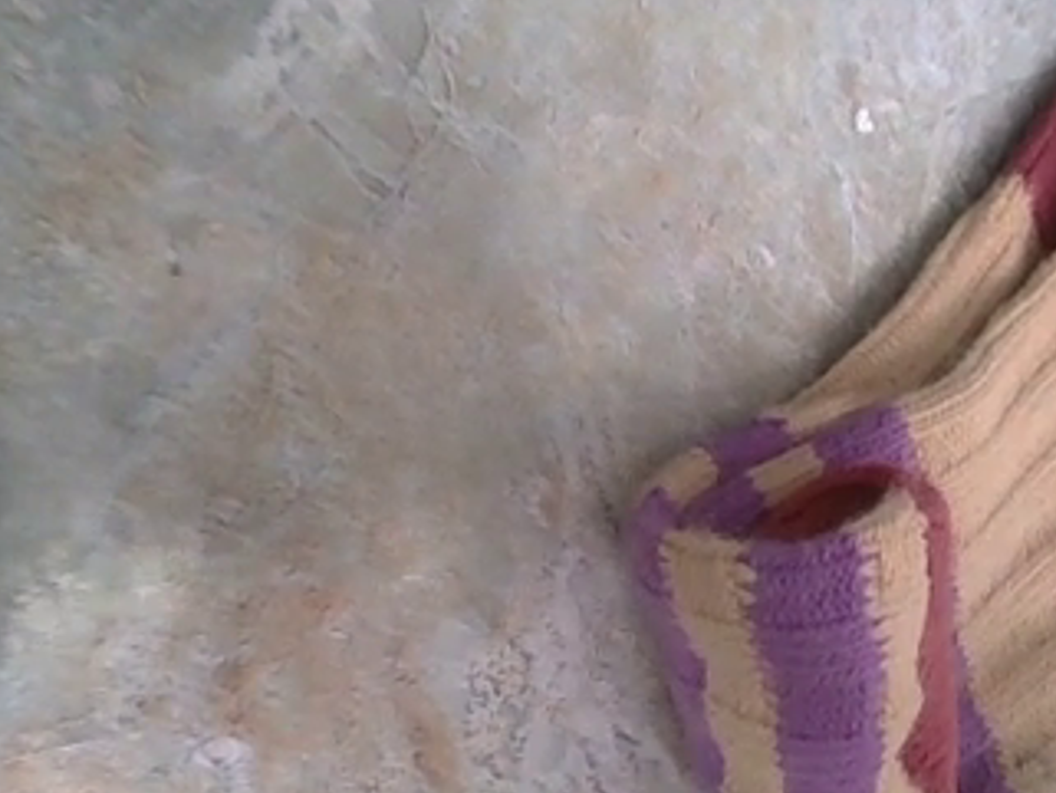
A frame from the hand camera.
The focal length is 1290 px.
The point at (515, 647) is 0 cm above the floor.
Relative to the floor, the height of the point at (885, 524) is 3 cm.
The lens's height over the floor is 11 cm.
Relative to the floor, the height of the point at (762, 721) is 2 cm.
